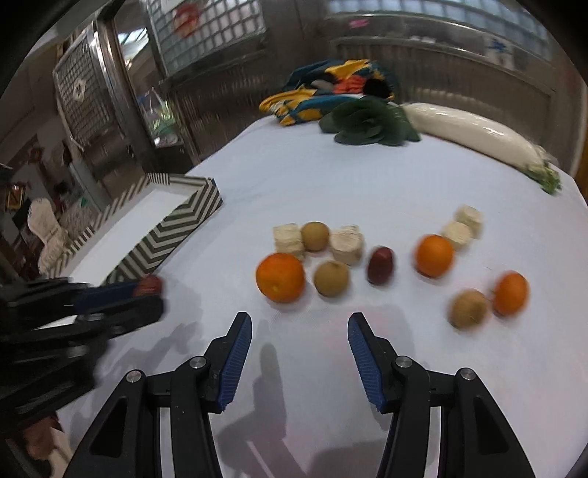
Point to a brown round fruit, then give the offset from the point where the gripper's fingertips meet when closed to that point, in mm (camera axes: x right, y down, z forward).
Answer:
(331,279), offset (22, -25, 17)

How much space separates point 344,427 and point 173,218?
0.770 feet

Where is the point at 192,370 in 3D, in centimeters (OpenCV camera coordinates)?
(-3.6, 3.9, 6.8)

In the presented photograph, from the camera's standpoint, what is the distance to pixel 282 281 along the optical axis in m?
0.142

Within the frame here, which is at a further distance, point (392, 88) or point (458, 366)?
point (392, 88)

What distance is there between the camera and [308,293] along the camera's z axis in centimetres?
16.3

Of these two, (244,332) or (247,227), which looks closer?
(244,332)

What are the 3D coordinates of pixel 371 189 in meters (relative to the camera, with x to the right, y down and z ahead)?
(0.084, -0.079, 0.232)

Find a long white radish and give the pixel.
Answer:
[474,134]

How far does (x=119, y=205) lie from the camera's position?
0.311 meters

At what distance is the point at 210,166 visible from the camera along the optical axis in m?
0.367

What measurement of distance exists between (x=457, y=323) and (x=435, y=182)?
0.188 m

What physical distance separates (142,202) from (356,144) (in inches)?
15.25

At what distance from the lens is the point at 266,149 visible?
364 millimetres

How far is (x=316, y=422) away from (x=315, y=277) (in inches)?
3.67

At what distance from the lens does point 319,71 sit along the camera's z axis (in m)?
0.426

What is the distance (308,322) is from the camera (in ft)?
0.487

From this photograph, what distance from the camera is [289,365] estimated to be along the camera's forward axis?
131 millimetres
